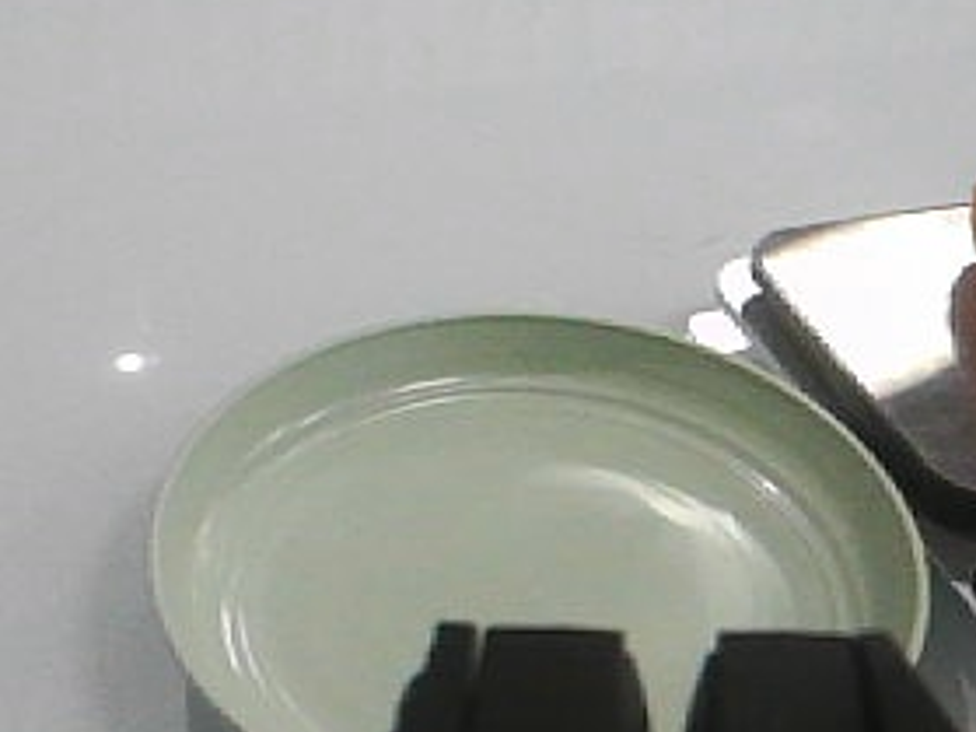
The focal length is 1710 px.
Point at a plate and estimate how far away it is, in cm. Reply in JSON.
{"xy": [494, 471], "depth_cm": 49.0}
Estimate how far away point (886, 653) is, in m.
0.11
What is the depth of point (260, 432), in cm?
46.9
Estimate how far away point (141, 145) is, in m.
0.64
